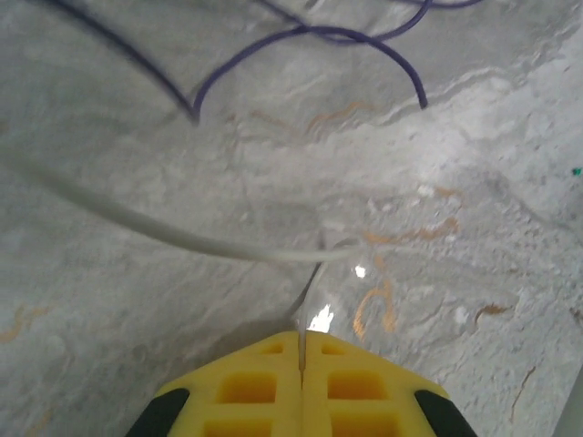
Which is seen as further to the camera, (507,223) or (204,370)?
(507,223)

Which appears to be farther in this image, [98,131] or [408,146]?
[408,146]

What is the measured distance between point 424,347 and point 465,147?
68mm

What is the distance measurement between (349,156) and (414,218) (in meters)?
0.03

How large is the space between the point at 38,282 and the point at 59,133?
3.5 centimetres

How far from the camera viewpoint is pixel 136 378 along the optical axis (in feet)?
0.27

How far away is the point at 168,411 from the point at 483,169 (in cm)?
11.8

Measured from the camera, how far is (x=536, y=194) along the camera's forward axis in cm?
12.9

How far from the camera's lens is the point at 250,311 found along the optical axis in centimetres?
9.3

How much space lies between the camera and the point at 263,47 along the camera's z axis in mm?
103

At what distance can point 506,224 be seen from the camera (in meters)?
0.12

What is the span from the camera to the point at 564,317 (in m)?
0.13

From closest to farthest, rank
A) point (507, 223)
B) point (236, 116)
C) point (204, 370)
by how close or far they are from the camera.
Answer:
point (204, 370), point (236, 116), point (507, 223)

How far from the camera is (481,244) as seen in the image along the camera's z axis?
0.12 metres

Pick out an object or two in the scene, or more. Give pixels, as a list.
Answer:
- pale cable (182, 238)

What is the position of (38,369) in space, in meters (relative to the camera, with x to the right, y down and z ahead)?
(-0.057, 0.033, 0.078)

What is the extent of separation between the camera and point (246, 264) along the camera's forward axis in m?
0.09

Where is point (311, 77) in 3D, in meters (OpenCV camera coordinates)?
(0.005, -0.042, 0.106)
